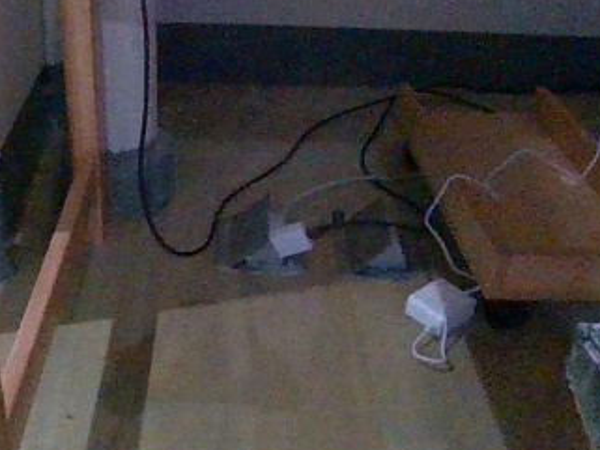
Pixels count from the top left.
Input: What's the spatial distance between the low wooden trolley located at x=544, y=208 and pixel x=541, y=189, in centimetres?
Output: 4.6
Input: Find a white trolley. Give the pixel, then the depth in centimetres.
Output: can't see any white trolley
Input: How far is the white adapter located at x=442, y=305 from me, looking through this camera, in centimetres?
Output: 91.0
